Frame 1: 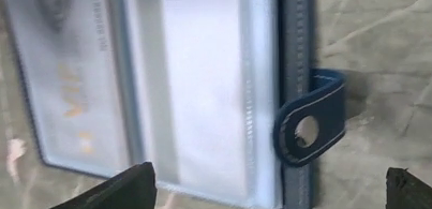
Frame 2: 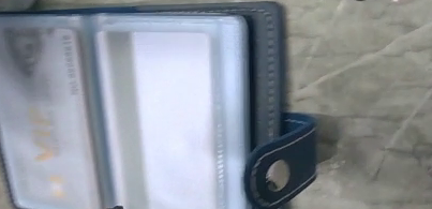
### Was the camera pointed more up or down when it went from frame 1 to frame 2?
Up.

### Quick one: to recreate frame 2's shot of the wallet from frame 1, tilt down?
No.

